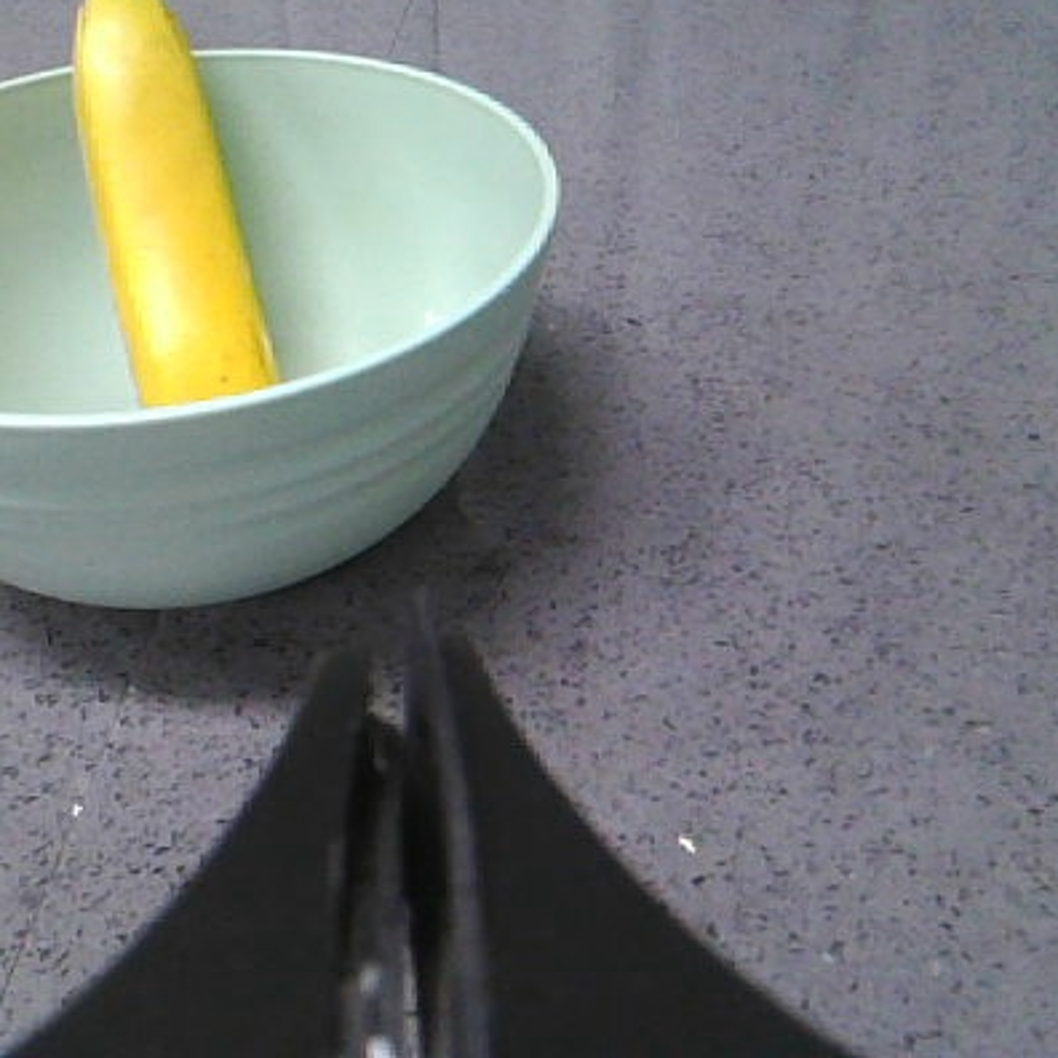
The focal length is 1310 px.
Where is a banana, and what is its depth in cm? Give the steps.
Position in the image: (188, 303)
Edge pixels: (95, 202), (222, 170)
Size in pixels = √((222 - 95)² + (202 - 170)²) = 131 px
Actual size ≈ 3.7 cm
Distance from the camera = focal length · actual size / size in pixels = 1310 · 3.7 / 131 = 37.0 cm
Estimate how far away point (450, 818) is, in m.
0.084
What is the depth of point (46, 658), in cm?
33.1
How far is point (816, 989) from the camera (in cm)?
24.9
